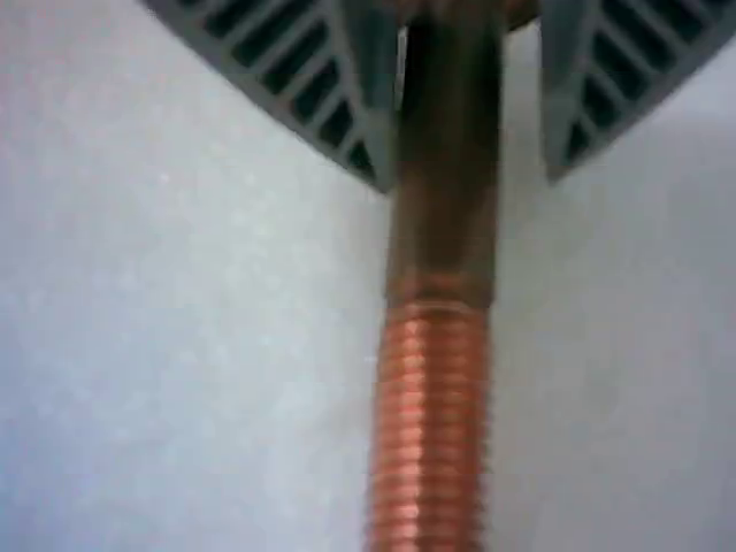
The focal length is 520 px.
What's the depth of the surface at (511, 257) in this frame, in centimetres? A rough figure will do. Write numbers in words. Thirteen centimetres
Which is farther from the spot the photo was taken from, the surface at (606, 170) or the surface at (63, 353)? The surface at (63, 353)
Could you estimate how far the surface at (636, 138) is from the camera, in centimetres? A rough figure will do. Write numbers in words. Twelve centimetres
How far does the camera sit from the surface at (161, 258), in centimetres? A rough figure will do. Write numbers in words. Thirteen centimetres
